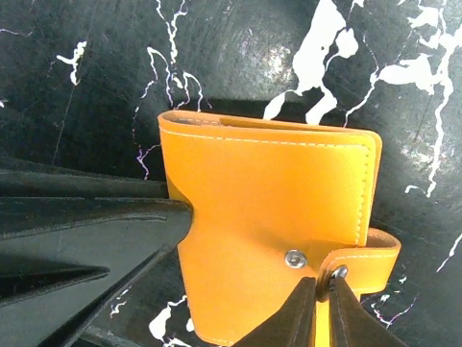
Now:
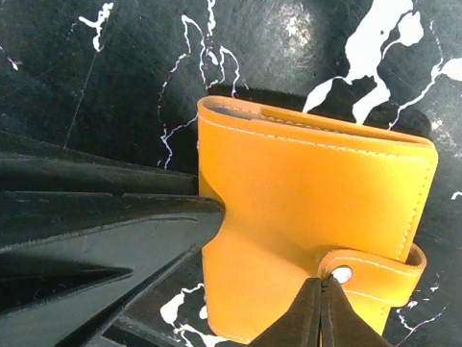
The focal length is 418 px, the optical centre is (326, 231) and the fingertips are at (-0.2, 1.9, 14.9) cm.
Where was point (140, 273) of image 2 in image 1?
[116, 272]
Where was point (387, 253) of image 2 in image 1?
[346, 240]
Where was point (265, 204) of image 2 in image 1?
[229, 202]
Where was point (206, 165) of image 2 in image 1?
[172, 171]
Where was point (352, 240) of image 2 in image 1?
[311, 231]
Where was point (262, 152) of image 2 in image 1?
[220, 154]
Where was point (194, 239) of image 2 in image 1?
[166, 239]
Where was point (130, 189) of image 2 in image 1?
[101, 195]
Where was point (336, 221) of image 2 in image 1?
[295, 213]
